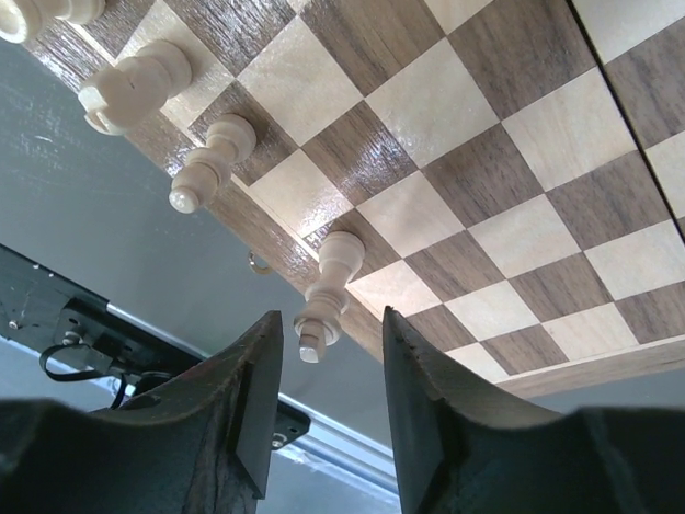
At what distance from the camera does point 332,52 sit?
0.127m

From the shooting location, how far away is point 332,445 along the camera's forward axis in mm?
363

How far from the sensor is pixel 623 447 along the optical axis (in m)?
0.032

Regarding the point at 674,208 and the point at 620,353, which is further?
the point at 620,353

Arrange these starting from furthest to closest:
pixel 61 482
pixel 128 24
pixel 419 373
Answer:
pixel 128 24 > pixel 419 373 > pixel 61 482

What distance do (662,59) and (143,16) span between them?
14.8 centimetres

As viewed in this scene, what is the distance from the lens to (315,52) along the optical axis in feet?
0.421

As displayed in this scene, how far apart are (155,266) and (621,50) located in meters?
0.242

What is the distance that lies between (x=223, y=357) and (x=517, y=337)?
0.144 meters

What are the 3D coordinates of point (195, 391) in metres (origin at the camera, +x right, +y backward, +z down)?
(-0.027, -0.079, 0.025)

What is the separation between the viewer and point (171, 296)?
272mm

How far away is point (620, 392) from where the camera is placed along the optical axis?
24.4 cm

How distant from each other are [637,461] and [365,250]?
0.485 feet

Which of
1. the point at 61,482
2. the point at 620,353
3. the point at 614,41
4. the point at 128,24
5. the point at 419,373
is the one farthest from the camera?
the point at 620,353

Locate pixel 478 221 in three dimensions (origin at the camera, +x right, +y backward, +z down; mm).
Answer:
(50, -157, -13)

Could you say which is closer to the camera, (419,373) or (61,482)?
(61,482)

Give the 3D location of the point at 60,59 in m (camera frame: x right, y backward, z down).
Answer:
(-0.098, -0.148, -0.068)

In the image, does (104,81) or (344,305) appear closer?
(104,81)

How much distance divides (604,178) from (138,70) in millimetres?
145

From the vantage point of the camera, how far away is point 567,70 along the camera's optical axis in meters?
0.117

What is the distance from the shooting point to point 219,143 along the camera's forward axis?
5.53 inches

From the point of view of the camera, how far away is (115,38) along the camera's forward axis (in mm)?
139

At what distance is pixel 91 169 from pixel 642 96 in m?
0.230
